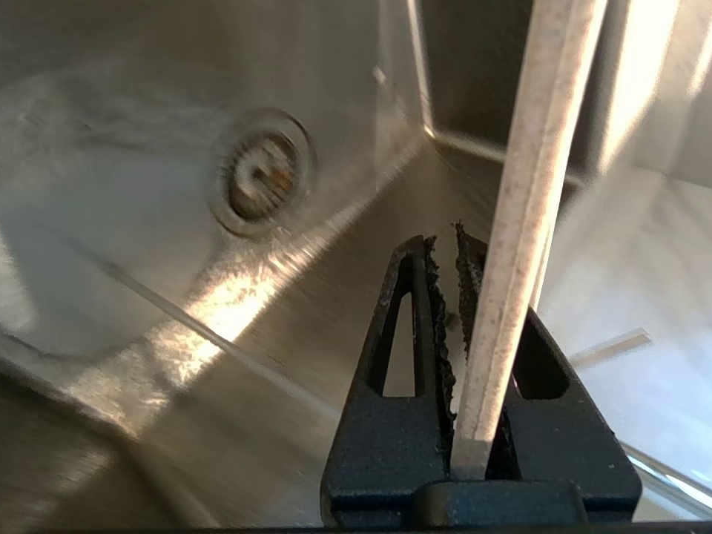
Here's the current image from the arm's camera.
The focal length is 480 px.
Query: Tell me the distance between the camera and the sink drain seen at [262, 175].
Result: About 44.0 centimetres
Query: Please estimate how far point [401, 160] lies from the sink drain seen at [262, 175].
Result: About 19.9 centimetres
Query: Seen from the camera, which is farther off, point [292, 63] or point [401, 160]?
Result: Point [401, 160]
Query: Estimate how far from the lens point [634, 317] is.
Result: About 50.5 centimetres
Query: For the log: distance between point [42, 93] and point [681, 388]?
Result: About 57.6 centimetres
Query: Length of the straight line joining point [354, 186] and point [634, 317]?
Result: About 34.6 centimetres
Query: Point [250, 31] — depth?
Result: About 37.4 centimetres
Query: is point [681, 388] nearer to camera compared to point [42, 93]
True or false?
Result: False
